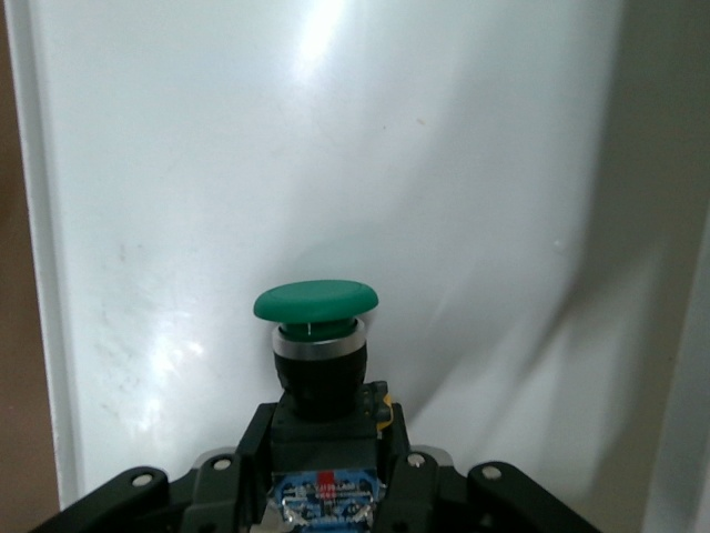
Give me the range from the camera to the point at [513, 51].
14.4 cm

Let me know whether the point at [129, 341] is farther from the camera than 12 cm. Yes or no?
yes

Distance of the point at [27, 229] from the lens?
15.7 cm

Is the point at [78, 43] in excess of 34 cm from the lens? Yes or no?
no

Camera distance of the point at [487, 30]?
14.3 cm

